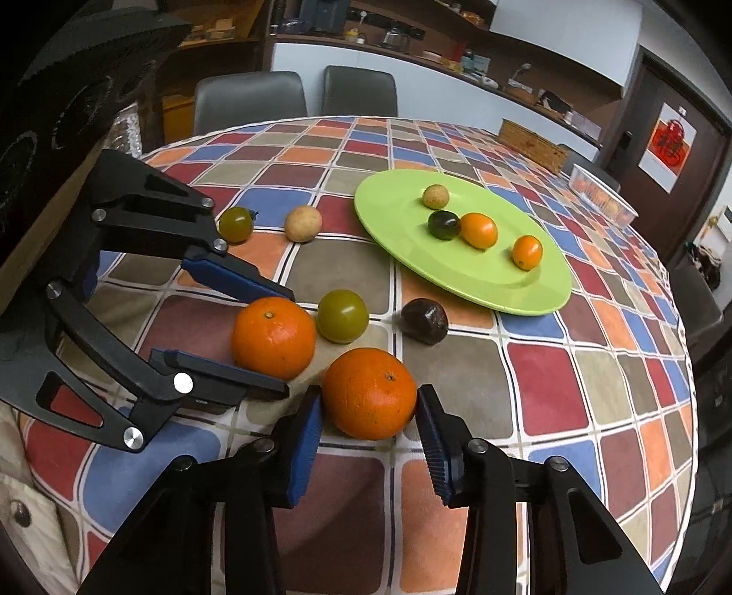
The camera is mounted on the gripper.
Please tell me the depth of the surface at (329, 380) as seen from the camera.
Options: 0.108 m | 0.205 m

0.108 m

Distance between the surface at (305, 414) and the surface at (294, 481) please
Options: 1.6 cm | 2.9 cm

2.9 cm

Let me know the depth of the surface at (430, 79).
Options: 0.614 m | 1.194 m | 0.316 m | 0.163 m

1.194 m

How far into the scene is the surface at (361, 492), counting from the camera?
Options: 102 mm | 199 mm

102 mm

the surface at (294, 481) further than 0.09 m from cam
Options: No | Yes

No

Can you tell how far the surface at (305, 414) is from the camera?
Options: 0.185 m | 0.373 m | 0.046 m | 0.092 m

0.092 m

